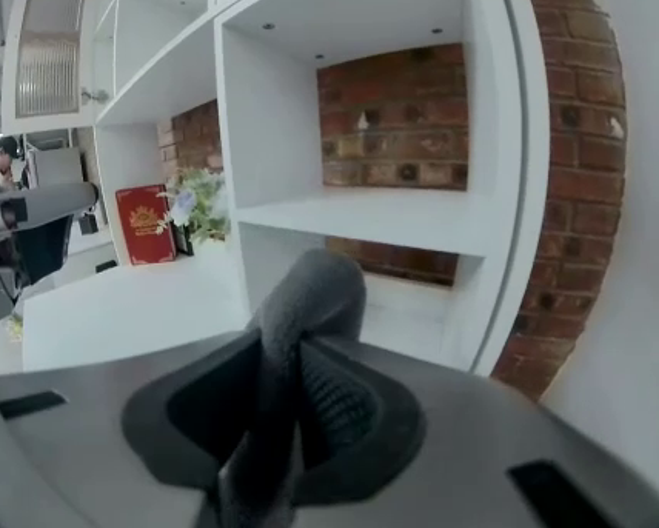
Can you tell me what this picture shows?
A dark grey, soft-looking object is held in a gripper in front of white shelves set against a brick wall, with a red book and some flowers to the left.
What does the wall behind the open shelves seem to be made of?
Reddish-brown brick
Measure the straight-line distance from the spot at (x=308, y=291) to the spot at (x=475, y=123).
284 millimetres
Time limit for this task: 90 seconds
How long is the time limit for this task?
90 seconds
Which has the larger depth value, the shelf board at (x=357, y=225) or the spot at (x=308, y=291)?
the shelf board
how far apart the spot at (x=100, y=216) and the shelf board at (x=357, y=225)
1935 millimetres
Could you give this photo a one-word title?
Shelves
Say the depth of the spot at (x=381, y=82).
374 millimetres
